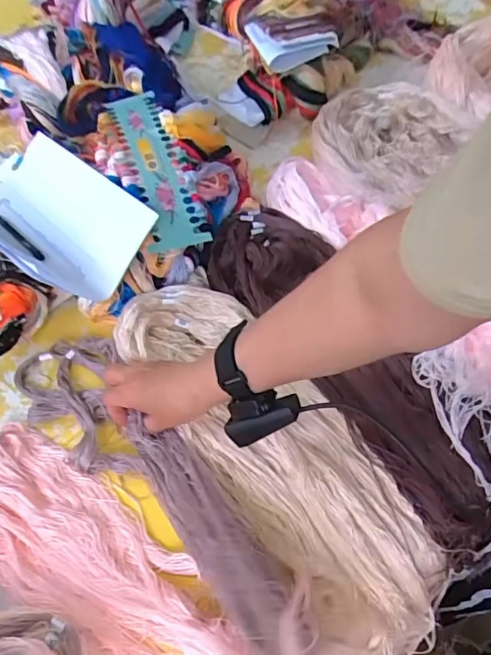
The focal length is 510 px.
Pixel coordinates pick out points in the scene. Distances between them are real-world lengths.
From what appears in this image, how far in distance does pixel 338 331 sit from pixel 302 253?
1.042 ft

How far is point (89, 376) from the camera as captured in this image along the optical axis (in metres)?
0.62

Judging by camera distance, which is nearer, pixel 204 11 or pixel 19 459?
pixel 19 459

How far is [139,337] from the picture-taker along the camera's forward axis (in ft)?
1.92

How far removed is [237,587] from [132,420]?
24.7 cm

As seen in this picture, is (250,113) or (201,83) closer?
(250,113)

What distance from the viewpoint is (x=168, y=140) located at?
0.71 metres

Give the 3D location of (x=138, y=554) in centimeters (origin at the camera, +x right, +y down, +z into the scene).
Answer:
(-11.3, 23.8, 48.9)

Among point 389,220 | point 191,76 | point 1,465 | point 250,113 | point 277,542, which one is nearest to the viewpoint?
point 389,220

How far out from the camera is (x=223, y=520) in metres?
0.45

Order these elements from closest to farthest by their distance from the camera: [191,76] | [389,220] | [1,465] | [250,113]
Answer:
1. [389,220]
2. [1,465]
3. [250,113]
4. [191,76]

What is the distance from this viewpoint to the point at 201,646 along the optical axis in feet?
1.36

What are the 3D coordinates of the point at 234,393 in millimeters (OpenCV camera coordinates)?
(-10, 64, 457)

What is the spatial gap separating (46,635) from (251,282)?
452 millimetres

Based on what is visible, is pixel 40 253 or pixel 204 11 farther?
pixel 204 11

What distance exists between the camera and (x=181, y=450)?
530mm

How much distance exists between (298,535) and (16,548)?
0.965ft

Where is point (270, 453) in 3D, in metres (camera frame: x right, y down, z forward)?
(0.027, 0.141, 0.537)

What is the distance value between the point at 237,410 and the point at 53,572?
261 mm

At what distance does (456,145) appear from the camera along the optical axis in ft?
2.50

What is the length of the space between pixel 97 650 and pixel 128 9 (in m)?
0.95

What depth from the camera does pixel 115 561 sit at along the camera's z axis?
0.48 meters

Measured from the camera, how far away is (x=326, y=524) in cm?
47.1
